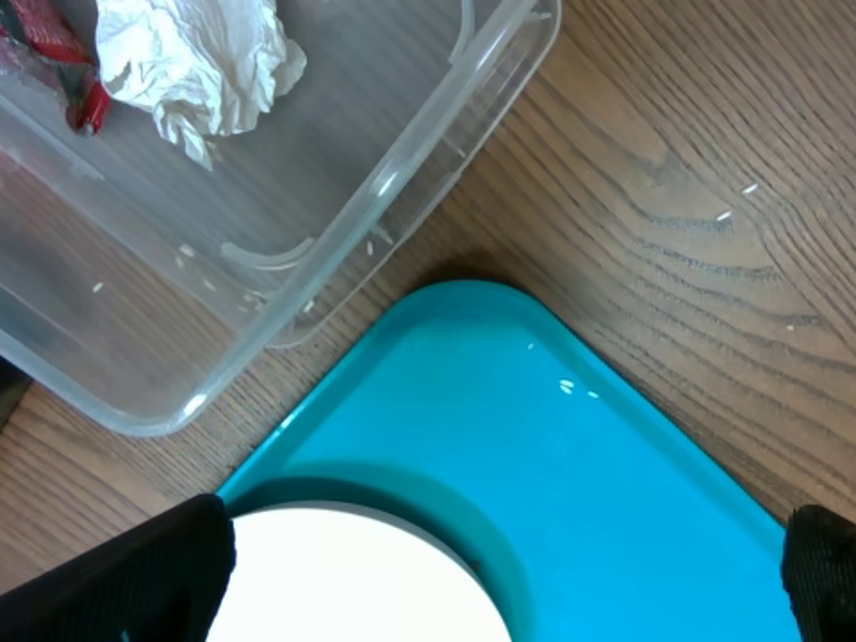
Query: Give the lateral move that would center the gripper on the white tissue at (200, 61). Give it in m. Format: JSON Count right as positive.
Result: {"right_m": -0.10}
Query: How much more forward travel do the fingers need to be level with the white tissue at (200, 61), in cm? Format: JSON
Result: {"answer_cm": 13}
